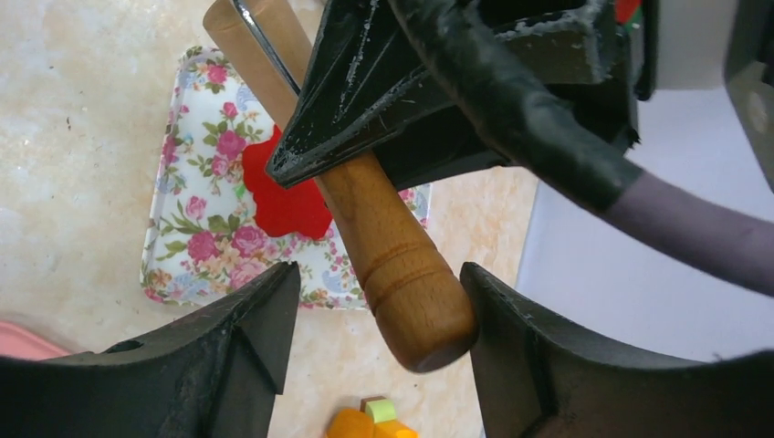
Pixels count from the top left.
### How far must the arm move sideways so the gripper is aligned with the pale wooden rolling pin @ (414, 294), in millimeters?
12 mm to the right.

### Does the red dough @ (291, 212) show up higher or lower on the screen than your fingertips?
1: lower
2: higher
2

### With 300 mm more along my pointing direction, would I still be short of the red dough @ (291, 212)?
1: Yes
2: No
2

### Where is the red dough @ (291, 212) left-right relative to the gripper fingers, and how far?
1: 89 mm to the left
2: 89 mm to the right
1

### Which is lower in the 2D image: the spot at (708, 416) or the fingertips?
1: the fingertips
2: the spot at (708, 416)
2

